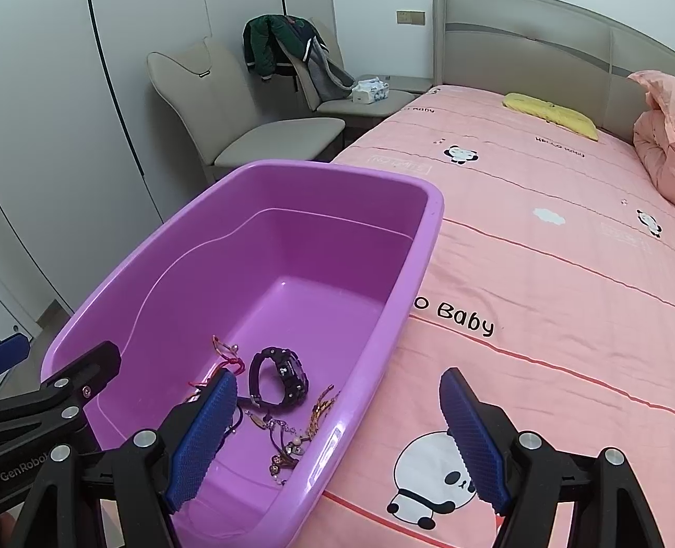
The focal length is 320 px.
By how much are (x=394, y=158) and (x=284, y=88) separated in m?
1.092

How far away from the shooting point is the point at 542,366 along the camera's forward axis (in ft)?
1.069

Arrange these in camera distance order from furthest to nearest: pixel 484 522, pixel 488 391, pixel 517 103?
pixel 517 103, pixel 488 391, pixel 484 522

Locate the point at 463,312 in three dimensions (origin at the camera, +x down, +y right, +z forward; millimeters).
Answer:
(50, 167, 398)

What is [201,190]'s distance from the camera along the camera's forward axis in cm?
124.1

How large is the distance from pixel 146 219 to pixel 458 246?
1.090 metres

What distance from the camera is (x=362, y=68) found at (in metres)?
1.743

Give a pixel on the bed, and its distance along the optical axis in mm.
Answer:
(572, 307), 387 mm

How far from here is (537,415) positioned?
0.283 metres

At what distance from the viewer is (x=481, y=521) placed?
0.698 feet

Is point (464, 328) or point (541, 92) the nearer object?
point (464, 328)

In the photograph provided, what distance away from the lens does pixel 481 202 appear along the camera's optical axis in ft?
1.925

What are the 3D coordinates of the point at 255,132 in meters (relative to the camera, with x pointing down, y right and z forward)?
(-0.528, -0.303, 1.080)

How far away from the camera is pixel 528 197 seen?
0.607 metres

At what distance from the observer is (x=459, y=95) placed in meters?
1.225

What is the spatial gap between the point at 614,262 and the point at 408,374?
0.490m

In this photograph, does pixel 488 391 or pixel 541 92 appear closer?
pixel 488 391

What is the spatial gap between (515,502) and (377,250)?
29.7cm
